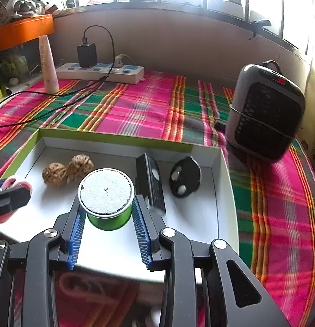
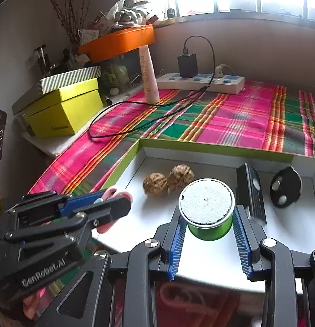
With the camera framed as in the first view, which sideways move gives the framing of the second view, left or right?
Left.

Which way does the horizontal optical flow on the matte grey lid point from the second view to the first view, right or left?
Left.

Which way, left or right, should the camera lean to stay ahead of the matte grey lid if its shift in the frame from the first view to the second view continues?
Right.

